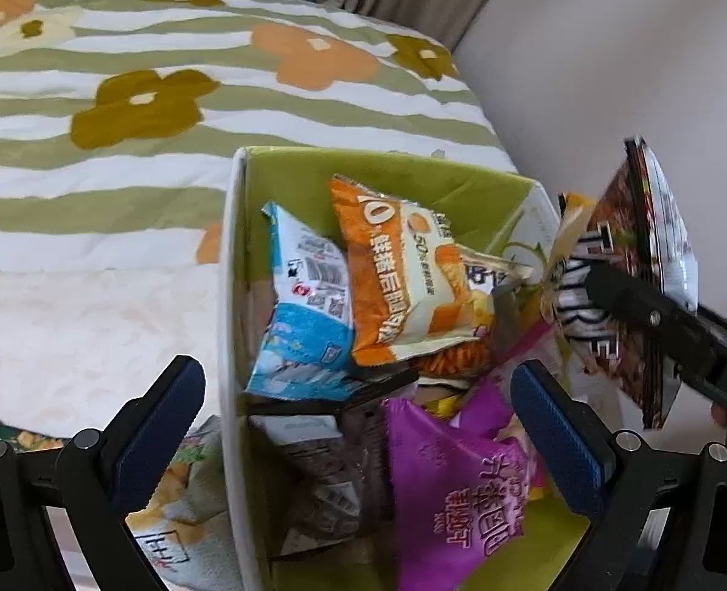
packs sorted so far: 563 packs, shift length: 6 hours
What is the direct line distance between the spot near (x=190, y=510) and the purple pack near (x=451, y=504)? I need it in cm. Answer in JSON.
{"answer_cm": 14.1}
Tell me: the purple pack near (x=451, y=504) or the blue pack near (x=299, y=334), which is nearer the camera? Answer in JSON.
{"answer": "purple pack"}
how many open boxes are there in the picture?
there's one open box.
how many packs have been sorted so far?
563 packs
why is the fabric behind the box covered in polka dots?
it isn't polka-dotted, it has stripes with big flowers.
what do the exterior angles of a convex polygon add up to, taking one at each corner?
they always add up to 360 degrees.
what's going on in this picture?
a gripper is over an open box of colorful wrapped packs, next to a striped fabric with flowers on it.
